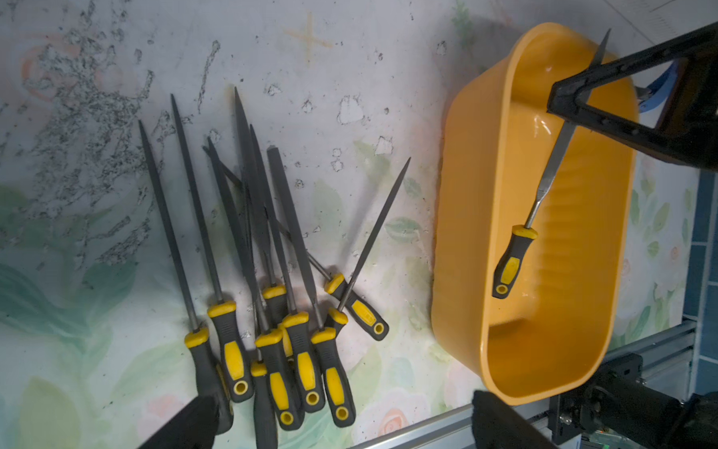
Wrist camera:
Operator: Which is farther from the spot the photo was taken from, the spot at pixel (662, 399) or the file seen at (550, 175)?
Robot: the spot at pixel (662, 399)
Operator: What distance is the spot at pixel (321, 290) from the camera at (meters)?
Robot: around 0.196 m
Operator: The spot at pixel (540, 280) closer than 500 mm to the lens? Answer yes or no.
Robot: yes
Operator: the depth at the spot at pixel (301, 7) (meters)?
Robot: around 0.179 m
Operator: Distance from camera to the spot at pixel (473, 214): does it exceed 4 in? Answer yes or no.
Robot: yes
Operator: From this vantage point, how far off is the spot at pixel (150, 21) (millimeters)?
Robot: around 145 mm
